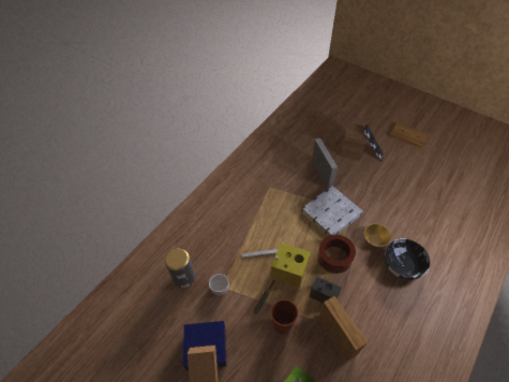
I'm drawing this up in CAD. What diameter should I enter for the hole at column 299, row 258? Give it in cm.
2.9
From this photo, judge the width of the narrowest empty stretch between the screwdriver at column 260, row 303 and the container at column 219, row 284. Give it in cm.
9.6
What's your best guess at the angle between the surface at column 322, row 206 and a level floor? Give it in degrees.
0
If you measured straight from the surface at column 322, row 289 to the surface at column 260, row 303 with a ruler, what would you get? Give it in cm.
17.7
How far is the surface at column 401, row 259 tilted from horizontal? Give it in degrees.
3
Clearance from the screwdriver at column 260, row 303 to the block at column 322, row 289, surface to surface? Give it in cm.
10.8
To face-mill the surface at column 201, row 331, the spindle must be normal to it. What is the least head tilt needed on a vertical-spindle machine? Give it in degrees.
0
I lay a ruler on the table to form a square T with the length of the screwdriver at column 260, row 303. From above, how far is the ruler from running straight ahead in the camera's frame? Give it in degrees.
60
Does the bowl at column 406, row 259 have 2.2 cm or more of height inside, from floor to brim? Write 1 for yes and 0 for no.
1
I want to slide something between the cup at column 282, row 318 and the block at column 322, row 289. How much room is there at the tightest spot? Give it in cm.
8.3
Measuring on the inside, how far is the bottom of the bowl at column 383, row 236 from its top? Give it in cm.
3.0
